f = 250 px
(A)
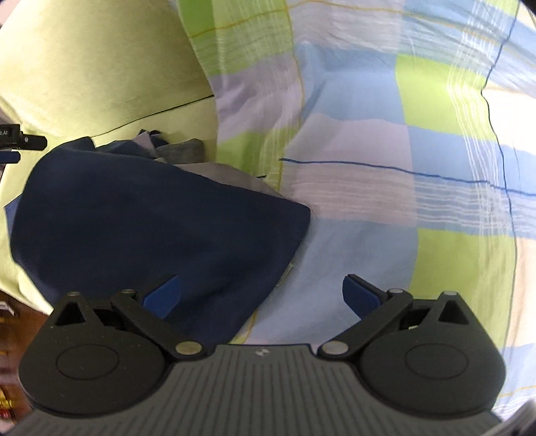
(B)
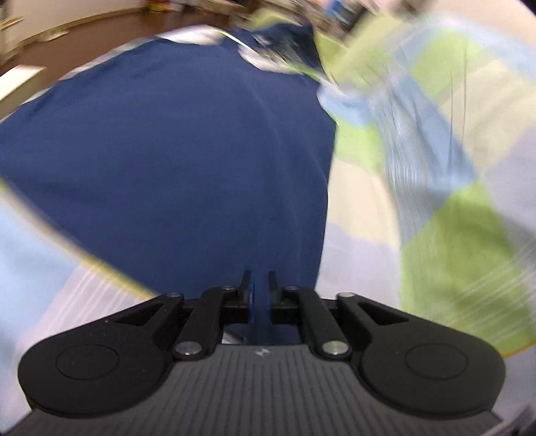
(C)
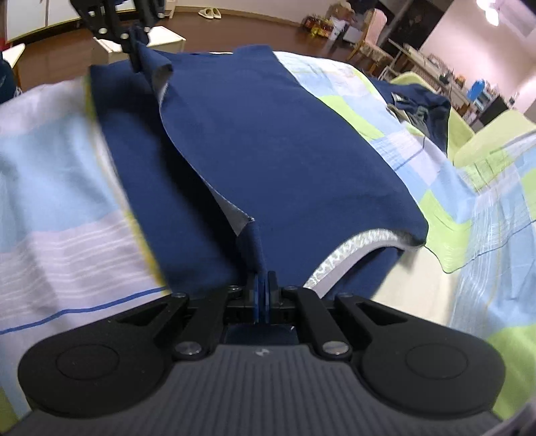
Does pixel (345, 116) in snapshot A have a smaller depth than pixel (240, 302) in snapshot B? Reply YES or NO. NO
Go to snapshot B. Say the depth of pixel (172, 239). About 7.6 in
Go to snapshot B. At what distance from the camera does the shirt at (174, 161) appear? About 9.4 in
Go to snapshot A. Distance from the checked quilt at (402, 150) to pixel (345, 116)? About 3.4 in
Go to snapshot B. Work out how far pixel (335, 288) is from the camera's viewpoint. About 9.3 in
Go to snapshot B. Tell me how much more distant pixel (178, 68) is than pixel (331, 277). About 4.6 in
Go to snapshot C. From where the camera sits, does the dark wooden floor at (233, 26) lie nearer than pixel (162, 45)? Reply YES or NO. NO
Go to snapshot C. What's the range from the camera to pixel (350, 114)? About 19.6 in
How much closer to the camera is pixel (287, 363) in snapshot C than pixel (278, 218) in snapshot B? 7.6 in
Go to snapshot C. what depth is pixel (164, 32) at About 29.3 in
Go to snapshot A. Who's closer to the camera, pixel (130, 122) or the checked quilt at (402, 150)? The checked quilt at (402, 150)
